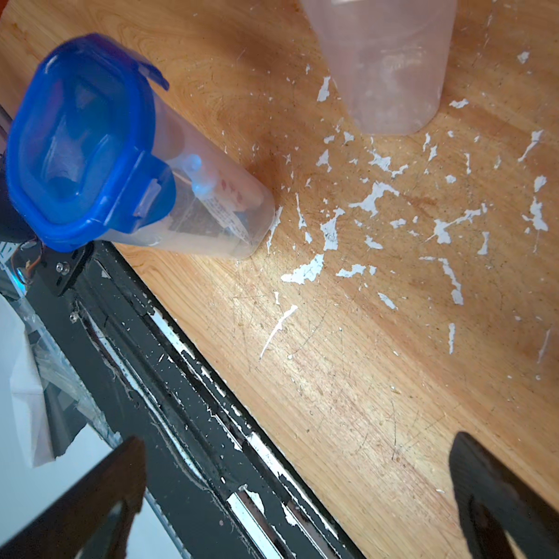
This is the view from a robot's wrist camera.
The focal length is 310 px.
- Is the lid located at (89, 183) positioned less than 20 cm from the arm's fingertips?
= Yes
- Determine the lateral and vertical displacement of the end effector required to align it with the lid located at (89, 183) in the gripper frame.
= Left by 8.9 cm, up by 6.0 cm
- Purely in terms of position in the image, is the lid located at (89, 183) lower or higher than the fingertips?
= Higher
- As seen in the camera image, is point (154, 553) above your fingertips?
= No
